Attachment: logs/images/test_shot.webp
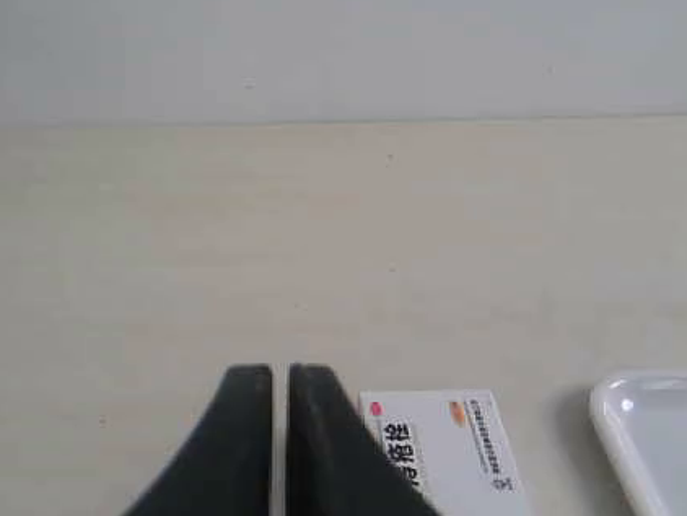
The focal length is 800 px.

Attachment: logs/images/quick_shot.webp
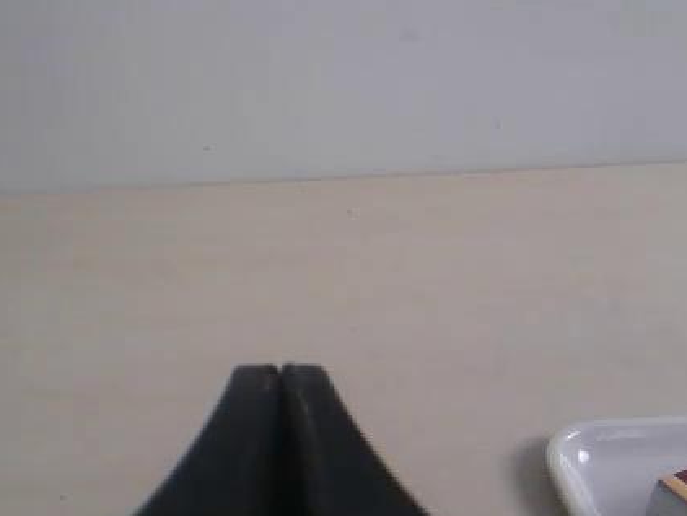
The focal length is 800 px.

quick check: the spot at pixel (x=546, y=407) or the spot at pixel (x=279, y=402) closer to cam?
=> spot at pixel (x=279, y=402)
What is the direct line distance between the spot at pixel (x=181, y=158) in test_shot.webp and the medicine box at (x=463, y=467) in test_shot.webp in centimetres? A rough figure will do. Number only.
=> 35
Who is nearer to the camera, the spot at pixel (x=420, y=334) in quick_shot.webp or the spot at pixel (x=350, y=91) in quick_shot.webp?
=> spot at pixel (x=420, y=334) in quick_shot.webp
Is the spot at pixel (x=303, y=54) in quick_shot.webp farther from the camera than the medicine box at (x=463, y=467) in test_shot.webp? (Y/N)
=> Y
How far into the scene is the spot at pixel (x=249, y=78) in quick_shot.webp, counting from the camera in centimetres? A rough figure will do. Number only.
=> 61
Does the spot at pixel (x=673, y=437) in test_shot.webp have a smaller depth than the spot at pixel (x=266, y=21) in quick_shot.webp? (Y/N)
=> Y
